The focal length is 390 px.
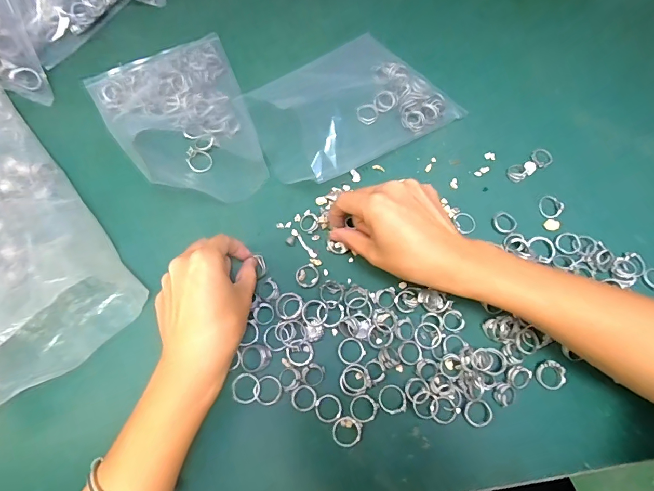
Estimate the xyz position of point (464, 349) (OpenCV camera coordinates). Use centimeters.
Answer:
(11.5, 8.7, 32.6)

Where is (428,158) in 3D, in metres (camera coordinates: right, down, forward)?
(0.103, -0.088, 0.393)

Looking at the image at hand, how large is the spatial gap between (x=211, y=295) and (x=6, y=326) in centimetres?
12.8

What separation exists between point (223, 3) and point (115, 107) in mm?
183

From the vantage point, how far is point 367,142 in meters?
0.395

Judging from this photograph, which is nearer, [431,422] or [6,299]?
[6,299]

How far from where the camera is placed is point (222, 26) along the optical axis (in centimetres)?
43.5

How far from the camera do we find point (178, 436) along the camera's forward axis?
242 millimetres

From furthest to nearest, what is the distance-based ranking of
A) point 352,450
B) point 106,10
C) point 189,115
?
point 106,10
point 189,115
point 352,450

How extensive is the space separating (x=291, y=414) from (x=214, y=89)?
0.320 metres

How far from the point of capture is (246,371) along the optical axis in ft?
1.030

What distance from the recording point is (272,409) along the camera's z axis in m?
0.306

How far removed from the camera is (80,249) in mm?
279

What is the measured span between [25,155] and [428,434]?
431 mm

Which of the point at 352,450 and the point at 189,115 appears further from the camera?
the point at 189,115

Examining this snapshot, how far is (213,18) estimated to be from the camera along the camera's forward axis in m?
0.439

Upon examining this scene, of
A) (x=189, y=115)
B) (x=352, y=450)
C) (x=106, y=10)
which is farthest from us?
(x=106, y=10)

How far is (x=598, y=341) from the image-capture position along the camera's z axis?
0.265 m

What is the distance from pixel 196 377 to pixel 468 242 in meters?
0.211

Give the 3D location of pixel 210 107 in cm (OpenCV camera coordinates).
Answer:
(-11.9, -13.9, 39.0)

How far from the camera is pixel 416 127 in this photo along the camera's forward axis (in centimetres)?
39.7

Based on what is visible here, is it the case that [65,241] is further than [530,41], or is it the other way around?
[530,41]

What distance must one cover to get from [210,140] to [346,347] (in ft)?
0.782
